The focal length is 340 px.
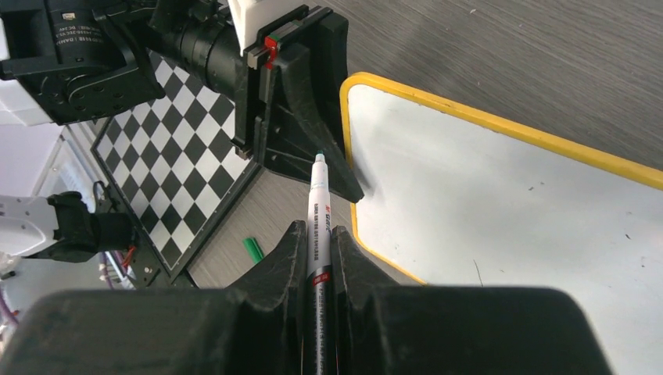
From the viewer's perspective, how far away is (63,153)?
0.69 meters

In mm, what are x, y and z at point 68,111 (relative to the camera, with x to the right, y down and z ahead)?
(-182, -57, 235)

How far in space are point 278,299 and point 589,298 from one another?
23.5 centimetres

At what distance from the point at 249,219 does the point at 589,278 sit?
14.48 inches

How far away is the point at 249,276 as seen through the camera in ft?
0.29

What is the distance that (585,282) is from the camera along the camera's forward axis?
0.21 meters

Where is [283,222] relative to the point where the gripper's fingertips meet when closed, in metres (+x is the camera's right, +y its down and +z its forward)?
(-0.053, 0.021, 0.283)

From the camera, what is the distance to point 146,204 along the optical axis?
0.53 m

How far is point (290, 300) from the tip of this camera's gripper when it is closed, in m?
0.07

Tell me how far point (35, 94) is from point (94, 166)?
475 millimetres

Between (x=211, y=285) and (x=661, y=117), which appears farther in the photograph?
(x=211, y=285)

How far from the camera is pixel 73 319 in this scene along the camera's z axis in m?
0.03

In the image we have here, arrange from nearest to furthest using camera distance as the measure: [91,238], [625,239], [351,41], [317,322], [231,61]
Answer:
[317,322] → [625,239] → [231,61] → [351,41] → [91,238]

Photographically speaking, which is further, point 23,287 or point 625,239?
point 23,287

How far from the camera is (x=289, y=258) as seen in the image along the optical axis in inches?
4.10

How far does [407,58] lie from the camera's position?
1.212 ft

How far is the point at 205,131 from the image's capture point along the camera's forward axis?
476 millimetres

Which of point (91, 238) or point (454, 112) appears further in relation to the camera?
point (91, 238)

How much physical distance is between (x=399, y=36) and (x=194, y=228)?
1.201 ft

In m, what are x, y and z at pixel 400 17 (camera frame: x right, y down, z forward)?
(0.082, -0.195, 0.376)

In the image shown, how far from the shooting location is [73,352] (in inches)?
1.20

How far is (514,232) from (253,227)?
12.79 inches

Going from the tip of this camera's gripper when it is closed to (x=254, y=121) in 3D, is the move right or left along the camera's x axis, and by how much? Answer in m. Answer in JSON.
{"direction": "left", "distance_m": 0.047}

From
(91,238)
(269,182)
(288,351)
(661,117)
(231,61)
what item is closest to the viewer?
(288,351)

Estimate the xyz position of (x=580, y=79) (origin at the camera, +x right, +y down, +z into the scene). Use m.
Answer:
(0.224, -0.100, 0.296)

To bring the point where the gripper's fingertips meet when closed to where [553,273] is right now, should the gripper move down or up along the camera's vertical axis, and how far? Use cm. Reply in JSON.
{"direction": "down", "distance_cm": 3.6}

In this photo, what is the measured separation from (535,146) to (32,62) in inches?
11.51
